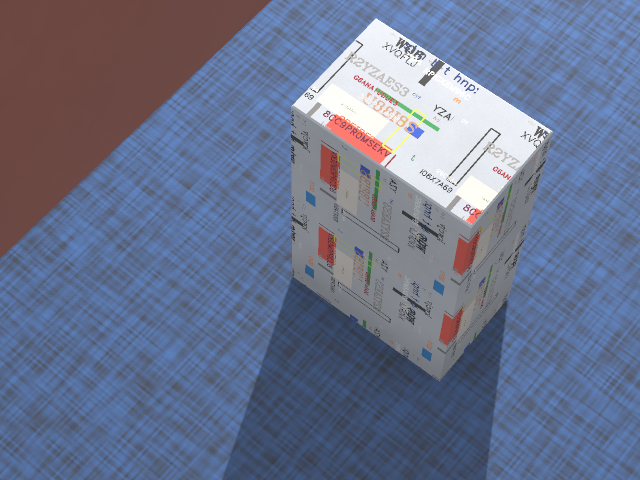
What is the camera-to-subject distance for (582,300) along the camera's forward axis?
0.805m

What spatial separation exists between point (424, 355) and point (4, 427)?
0.212 meters

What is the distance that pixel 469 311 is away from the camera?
74.0 centimetres

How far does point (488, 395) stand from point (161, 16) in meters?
0.430

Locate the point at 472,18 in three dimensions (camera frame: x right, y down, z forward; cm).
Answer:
(8.8, -12.8, 89.1)

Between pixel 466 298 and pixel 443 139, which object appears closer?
pixel 443 139

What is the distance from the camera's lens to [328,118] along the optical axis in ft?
2.178

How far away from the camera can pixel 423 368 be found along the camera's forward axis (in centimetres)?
78.3

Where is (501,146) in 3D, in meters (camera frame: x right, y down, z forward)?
(0.077, -0.040, 0.658)

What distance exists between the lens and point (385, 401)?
77.7 centimetres

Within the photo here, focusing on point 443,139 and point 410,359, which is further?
point 410,359

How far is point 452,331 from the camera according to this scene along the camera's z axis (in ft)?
2.408

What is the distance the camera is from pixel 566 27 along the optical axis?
2.916ft

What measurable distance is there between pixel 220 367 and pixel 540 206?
0.195 meters

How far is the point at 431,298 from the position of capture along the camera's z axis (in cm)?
71.6

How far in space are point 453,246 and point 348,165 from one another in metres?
0.058

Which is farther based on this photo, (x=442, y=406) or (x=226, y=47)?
(x=226, y=47)
